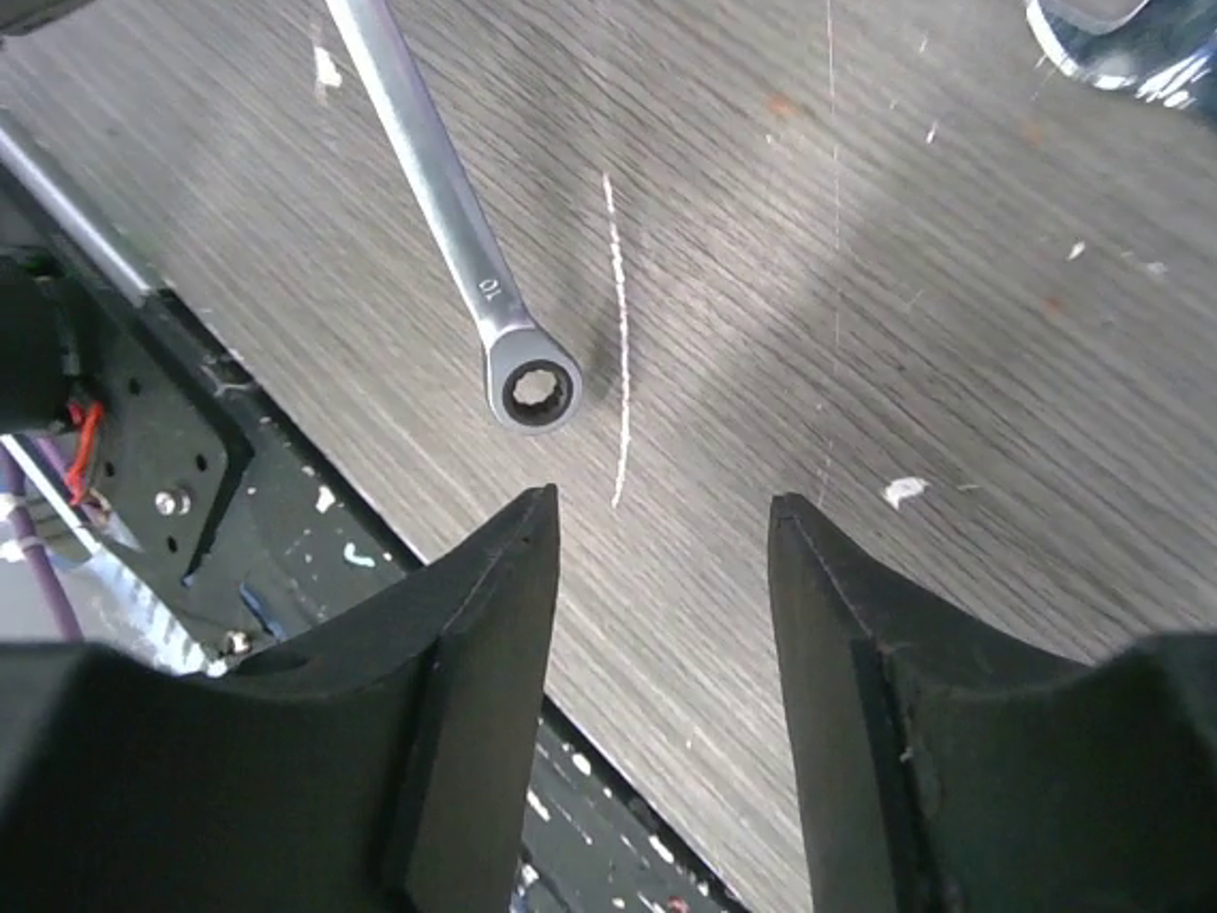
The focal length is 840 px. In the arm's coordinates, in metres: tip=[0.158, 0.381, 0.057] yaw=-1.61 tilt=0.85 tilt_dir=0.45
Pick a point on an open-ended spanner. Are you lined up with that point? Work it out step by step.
Open-ended spanner: at (1205, 48)
Going straight down, the gripper lands at: (760, 461)
Error right in the image ≈ 0.080 m
Error up in the image ≈ 0.077 m
Image right, in the arm's axes = (cos(yaw), sin(yaw)) = (cos(-1.61), sin(-1.61)) = (-0.039, -0.999)
Image up, in the arm's axes = (-sin(yaw), cos(yaw)) = (0.999, -0.039)
Move = error right × image right + error up × image up = 0.080 × (-0.039, -0.999) + 0.077 × (0.999, -0.039) = (0.074, -0.083) m
New position = tip + move = (0.158, 0.381) + (0.074, -0.083) = (0.232, 0.298) m
Length of the move = √(0.074² + (-0.083)²) = 0.111 m
Lined up (within 0.02 m)? 0.111 ≥ 0.02, so no
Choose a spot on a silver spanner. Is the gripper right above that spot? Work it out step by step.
Silver spanner: at (535, 390)
Going straight down, the gripper lands at: (760, 461)
Error right in the image ≈ -0.047 m
Error up in the image ≈ 0.015 m
Image right, in the arm's axes = (cos(yaw), sin(yaw)) = (cos(-1.61), sin(-1.61)) = (-0.039, -0.999)
Image up, in the arm's axes = (-sin(yaw), cos(yaw)) = (0.999, -0.039)
Move = error right × image right + error up × image up = -0.047 × (-0.039, -0.999) + 0.015 × (0.999, -0.039) = (0.017, 0.046) m
New position = tip + move = (0.158, 0.381) + (0.017, 0.046) = (0.175, 0.427) m
Length of the move = √(0.017² + 0.046²) = 0.049 m
Lined up (within 0.02 m)? 0.049 ≥ 0.02, so no
